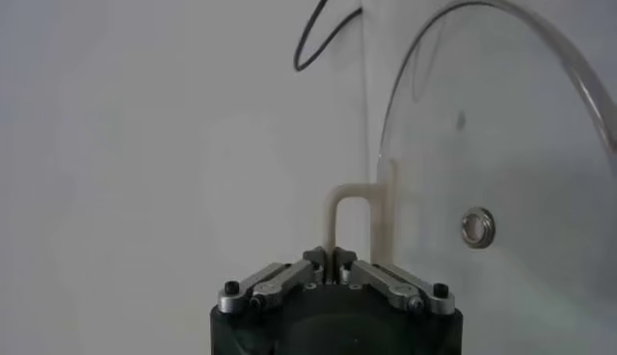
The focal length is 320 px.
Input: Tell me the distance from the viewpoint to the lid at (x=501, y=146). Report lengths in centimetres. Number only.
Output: 18.0
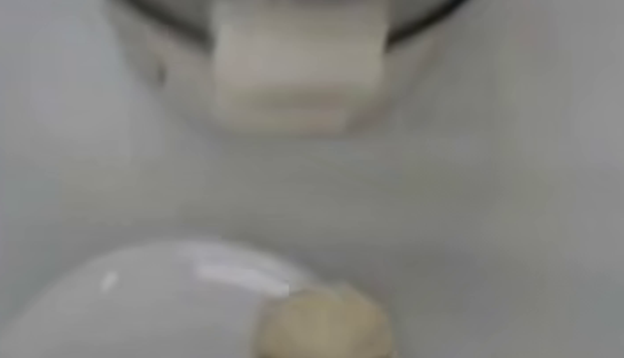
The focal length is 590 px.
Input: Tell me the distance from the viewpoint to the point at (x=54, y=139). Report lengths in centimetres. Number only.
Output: 46.2
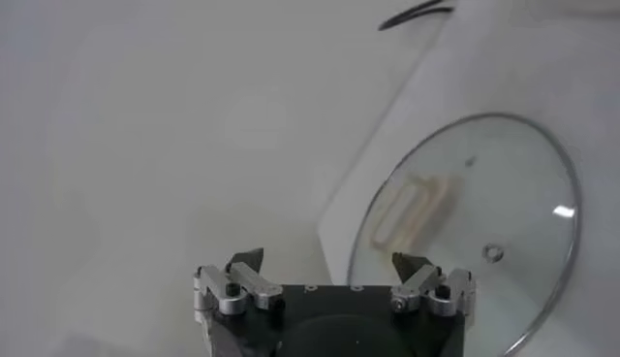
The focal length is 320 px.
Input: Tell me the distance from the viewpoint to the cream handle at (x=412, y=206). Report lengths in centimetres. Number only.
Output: 31.2
